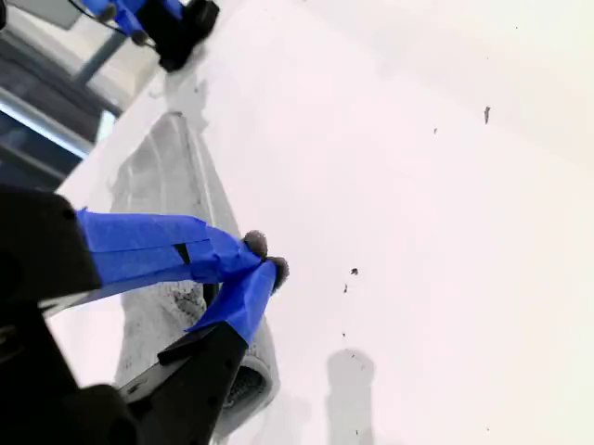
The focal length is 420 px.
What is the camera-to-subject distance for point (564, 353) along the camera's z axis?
11.8 centimetres

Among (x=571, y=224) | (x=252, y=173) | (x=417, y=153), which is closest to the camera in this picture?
(x=571, y=224)

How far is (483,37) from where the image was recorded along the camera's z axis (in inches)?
7.52

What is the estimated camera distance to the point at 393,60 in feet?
0.74

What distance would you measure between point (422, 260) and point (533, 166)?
0.05 meters

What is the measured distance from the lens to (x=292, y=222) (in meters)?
0.21

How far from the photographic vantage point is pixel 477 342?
135mm

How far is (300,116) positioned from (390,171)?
0.298ft

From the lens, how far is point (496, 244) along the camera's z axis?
0.477 feet

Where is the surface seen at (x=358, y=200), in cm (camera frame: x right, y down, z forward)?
(2.7, -1.0, 19.3)

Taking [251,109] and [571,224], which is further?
[251,109]

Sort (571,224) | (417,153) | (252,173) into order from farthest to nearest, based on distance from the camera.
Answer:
(252,173) > (417,153) > (571,224)

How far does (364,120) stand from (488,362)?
0.435ft

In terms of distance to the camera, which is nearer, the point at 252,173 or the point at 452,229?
the point at 452,229

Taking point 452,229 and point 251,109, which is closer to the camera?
point 452,229

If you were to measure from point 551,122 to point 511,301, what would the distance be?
0.223 feet

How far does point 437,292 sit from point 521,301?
2.8 centimetres

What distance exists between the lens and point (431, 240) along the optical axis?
0.531 feet

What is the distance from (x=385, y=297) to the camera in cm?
16.3

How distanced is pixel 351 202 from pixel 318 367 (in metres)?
0.07

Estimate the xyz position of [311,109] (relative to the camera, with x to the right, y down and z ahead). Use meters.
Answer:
(0.007, -0.068, 0.254)

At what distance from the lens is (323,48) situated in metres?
0.28

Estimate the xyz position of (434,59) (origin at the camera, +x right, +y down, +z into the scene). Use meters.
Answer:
(0.065, -0.079, 0.205)
